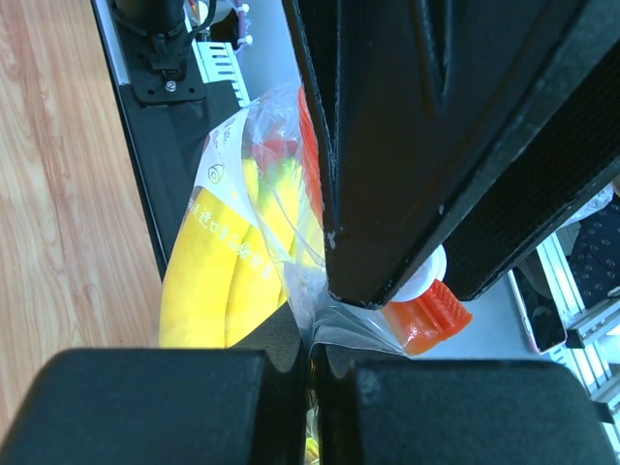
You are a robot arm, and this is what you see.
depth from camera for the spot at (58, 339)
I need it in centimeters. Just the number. 29.7
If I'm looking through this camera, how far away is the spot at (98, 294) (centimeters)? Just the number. 31.7
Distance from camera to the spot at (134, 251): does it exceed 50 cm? No.
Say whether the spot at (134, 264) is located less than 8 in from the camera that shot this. No.
